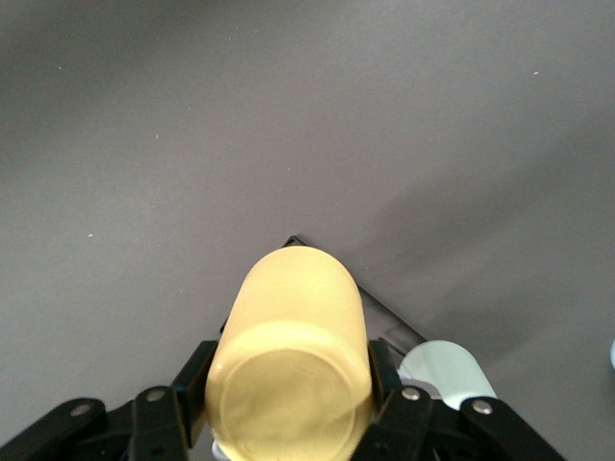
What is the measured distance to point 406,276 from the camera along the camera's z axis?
0.395 meters

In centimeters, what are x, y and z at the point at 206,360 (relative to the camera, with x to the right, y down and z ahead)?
(-4.0, 4.9, 14.2)

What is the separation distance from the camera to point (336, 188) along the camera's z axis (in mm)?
380

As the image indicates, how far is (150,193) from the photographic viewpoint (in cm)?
38.1

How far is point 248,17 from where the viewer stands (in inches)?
13.93

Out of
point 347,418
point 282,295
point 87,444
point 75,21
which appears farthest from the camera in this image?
point 75,21

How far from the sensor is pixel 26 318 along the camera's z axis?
40.4 centimetres

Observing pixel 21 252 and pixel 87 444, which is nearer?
pixel 87 444

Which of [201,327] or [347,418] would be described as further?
[201,327]

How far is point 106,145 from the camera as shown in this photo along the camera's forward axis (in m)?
0.373

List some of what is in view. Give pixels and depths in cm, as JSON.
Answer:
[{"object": "pale mint green cup", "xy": [447, 369], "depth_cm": 28.6}]

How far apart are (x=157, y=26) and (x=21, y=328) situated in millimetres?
353

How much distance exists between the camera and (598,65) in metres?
0.360

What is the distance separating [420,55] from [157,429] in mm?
376

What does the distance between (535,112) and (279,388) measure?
38.0 centimetres

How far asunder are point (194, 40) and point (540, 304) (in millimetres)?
451

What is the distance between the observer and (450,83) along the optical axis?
0.363 meters

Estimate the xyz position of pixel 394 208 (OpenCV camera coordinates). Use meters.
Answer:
(0.087, -0.024, 0.384)
